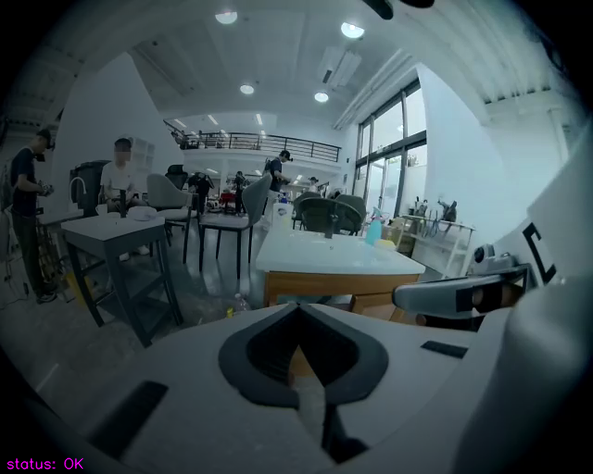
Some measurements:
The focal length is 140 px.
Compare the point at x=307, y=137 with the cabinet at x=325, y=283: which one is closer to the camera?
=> The cabinet at x=325, y=283.
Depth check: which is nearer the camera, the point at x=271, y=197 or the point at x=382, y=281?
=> The point at x=382, y=281.
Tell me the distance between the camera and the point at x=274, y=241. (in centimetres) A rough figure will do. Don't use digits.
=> Fifty-two centimetres.
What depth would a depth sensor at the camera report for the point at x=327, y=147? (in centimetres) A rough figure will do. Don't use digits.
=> Five hundred fifty centimetres.
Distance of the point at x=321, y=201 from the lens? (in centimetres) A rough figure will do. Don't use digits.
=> Ninety-two centimetres.
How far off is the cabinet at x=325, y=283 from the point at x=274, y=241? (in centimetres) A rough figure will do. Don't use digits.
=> Twenty-four centimetres.
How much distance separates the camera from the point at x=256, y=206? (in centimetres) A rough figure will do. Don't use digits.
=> Eighty-nine centimetres.
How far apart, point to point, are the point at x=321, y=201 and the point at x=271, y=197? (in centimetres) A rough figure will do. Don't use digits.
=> One hundred ninety-three centimetres.
